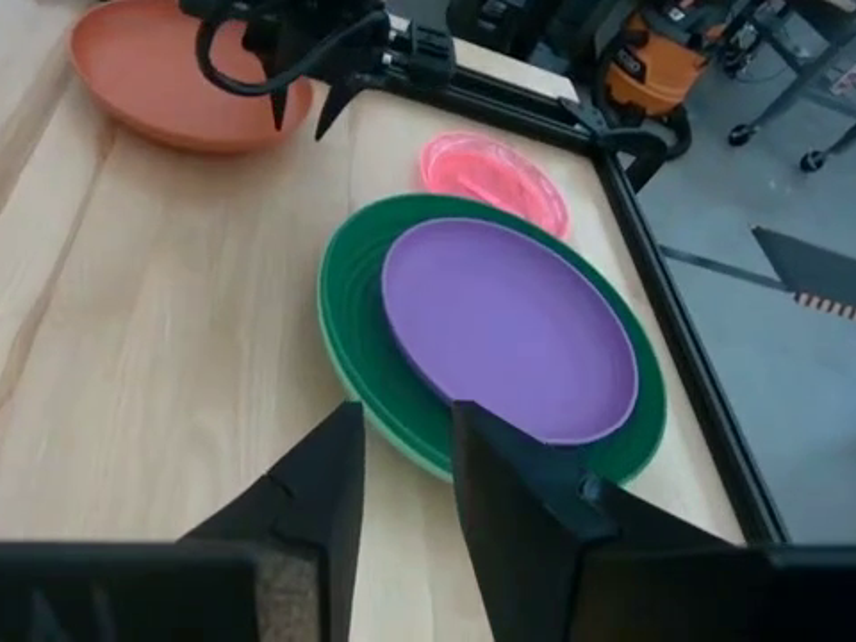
[request] Could you work out how far sideways the hand has to go to line up with the dark green plate at 407,412?
Options: 1 inch to the left | 1 inch to the right
[reply] 1 inch to the right
[request] How deep is the dark green plate at 407,412 relative to the fingertips, in the gripper's pointing direction?
Options: 12 inches | 7 inches
[reply] 7 inches
[request] What's the left-right separation from the fingertips to the purple plate at 507,329?
Options: 4 inches to the right | 4 inches to the left
[reply] 4 inches to the right
